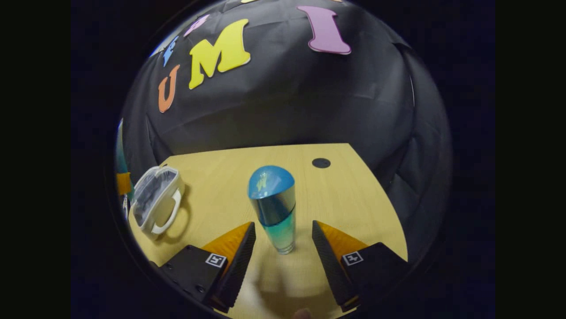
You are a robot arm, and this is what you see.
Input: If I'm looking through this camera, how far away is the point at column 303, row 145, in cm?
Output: 52.5cm
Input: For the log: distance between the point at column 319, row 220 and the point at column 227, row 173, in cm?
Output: 30.5cm
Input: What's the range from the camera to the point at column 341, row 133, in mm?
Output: 508mm
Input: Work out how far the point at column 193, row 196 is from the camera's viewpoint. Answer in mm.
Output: 311mm
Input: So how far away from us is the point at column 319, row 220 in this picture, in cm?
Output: 22.5cm
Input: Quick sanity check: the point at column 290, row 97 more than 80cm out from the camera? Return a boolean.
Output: false
